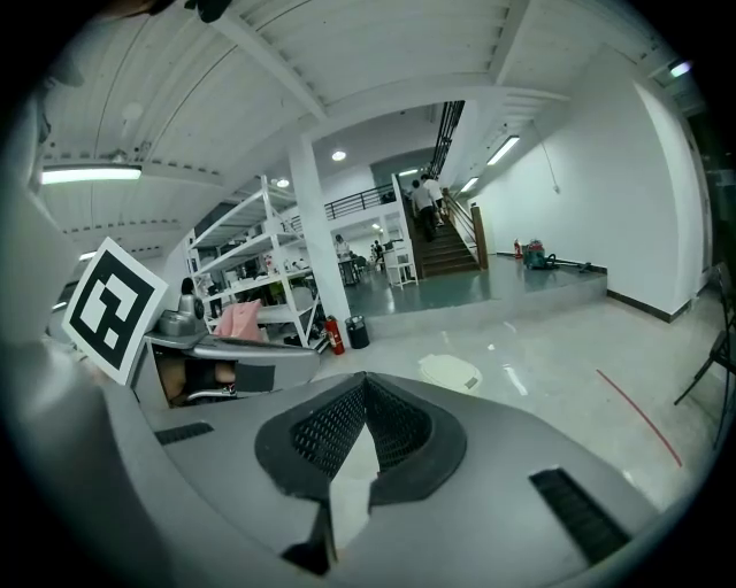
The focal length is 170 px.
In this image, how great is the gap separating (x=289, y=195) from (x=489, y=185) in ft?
17.41

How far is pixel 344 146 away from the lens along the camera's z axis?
206.87 inches

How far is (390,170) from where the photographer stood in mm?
6742

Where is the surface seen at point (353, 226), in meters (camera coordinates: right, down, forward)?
(-0.668, -3.073, 8.037)

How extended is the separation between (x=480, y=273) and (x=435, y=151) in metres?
4.90

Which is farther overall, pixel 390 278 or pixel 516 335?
pixel 390 278

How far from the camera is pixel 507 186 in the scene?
309.5cm

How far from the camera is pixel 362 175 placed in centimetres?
700.5

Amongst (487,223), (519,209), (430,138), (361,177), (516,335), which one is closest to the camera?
(516,335)

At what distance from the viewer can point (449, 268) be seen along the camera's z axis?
3.48 metres

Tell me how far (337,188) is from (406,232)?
5713 mm

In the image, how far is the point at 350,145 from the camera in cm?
522.8

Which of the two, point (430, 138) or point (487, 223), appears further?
point (430, 138)

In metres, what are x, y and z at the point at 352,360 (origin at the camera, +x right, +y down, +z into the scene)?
(-0.156, 0.725, 1.727)

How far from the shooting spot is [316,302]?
192.0cm

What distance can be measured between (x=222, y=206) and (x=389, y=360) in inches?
244.67

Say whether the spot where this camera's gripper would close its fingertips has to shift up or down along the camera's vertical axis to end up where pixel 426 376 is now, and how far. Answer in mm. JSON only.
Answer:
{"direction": "down", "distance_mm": 353}

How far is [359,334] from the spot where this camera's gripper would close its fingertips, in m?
1.88

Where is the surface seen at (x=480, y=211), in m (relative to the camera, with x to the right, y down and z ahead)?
(2.264, -1.586, 2.955)

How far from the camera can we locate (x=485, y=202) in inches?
175.96

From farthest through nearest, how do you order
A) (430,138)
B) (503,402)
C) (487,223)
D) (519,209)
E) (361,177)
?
1. (361,177)
2. (430,138)
3. (487,223)
4. (519,209)
5. (503,402)

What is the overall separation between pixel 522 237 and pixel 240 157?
5467 millimetres

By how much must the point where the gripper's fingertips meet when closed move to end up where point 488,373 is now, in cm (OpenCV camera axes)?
(89.1, 55.9, 94.3)

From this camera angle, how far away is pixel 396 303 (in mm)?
2314

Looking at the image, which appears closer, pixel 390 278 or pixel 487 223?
pixel 390 278

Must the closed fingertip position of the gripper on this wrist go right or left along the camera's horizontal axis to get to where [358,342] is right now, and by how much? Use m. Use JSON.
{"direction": "left", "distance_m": 0.099}

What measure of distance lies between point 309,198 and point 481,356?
2.28 metres
